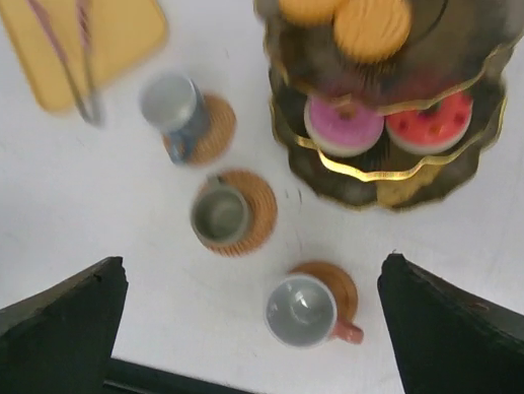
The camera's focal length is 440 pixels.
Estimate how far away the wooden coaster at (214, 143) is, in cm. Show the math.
Physical size ≈ 8.6 cm
Edges: (207, 162), (223, 98)
Size in pixels = √((223 - 207)² + (162 - 98)²) = 66 px
Distance = focal length × physical size / size in pixels = 440 × 8.6 / 66 = 57.3 cm
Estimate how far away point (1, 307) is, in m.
0.602
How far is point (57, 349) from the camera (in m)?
0.099
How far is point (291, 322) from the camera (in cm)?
44.2
